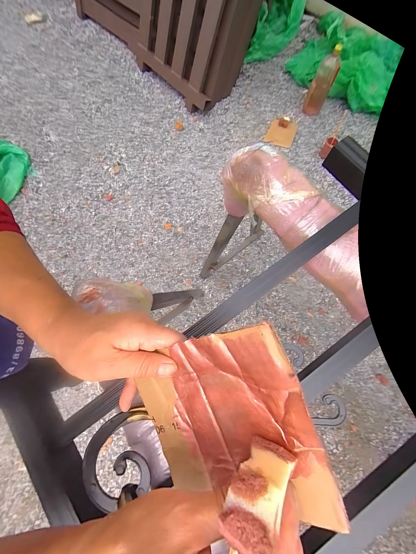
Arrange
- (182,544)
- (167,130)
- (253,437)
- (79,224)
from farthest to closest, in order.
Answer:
(167,130)
(79,224)
(253,437)
(182,544)

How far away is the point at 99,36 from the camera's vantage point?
1.131m

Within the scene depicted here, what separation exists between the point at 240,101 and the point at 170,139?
1.759ft

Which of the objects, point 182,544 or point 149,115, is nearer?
point 182,544

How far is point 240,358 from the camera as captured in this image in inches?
6.36

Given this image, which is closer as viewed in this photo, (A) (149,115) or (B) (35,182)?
(B) (35,182)

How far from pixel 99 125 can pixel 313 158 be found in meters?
1.158

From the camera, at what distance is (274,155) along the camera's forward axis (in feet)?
1.189

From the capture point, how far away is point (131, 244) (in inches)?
38.74

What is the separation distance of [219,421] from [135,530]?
0.085m

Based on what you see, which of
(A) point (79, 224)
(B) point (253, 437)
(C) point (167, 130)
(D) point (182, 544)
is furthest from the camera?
(C) point (167, 130)

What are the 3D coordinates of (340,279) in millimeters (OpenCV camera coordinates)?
(209, 3, 323)

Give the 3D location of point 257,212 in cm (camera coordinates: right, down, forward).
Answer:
(8.9, -11.6, 36.8)

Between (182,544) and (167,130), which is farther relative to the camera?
(167,130)

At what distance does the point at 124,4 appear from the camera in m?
1.038

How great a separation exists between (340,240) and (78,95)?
151.4 cm

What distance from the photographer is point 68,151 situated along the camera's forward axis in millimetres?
1062

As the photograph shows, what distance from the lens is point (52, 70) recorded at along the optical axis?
1083 millimetres

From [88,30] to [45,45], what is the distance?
25.0 cm

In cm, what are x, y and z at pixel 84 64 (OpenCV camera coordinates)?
(-67.5, -116.7, 112.6)

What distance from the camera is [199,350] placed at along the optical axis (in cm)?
17.6

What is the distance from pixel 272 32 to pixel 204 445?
2210 millimetres

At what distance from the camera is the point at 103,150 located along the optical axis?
1.063 metres
